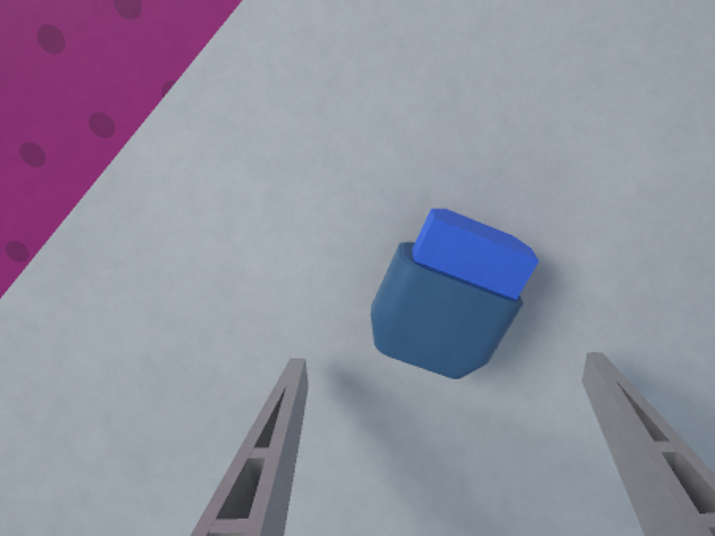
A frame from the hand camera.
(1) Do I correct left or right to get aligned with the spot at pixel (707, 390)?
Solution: right
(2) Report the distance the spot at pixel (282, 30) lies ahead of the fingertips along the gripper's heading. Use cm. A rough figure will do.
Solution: about 1 cm
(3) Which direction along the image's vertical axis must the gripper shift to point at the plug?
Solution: up
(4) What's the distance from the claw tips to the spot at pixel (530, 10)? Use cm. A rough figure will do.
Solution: about 7 cm
